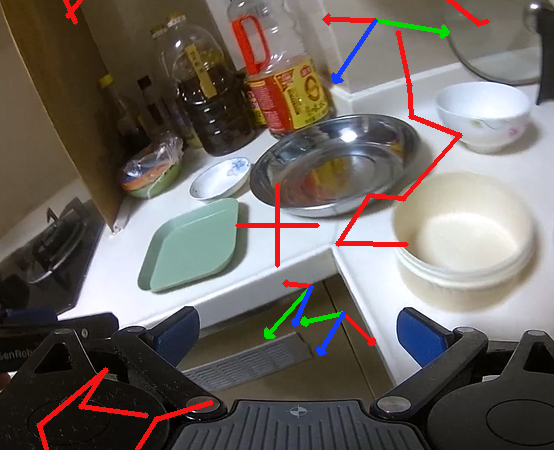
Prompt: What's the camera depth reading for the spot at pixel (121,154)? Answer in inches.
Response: ~26 inches.

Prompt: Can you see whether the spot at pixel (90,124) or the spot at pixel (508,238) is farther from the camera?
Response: The spot at pixel (90,124).

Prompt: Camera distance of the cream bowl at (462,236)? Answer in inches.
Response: ~10 inches.

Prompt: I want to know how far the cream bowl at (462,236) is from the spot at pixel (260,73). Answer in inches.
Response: ~15 inches.

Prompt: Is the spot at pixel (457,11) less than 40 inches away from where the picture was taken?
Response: Yes.

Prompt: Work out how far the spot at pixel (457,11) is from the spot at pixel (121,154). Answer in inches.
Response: ~28 inches.

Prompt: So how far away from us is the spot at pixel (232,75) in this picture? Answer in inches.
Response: ~22 inches.

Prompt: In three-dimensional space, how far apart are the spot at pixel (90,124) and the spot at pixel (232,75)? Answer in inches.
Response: ~12 inches.

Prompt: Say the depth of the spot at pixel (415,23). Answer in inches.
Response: ~16 inches.

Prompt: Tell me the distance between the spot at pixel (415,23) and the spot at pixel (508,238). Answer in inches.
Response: ~14 inches.

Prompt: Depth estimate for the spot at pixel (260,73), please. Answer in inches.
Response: ~19 inches.

